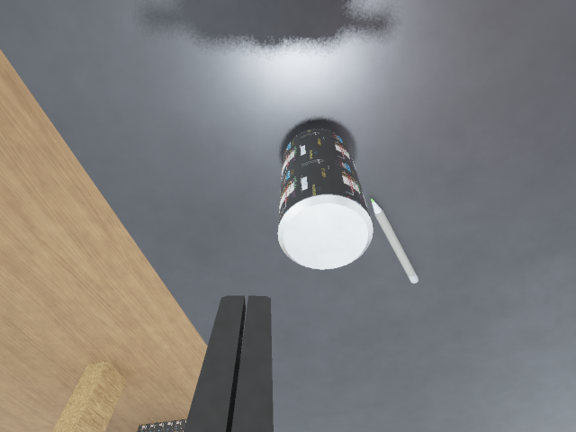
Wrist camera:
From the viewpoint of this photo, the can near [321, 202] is 0.218 m away.
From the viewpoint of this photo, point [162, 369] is 2.019 m away.
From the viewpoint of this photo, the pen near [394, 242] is 0.380 m away.
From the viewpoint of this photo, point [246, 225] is 0.382 m away.
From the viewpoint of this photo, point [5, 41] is 0.278 m away.
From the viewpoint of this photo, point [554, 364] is 0.526 m away.
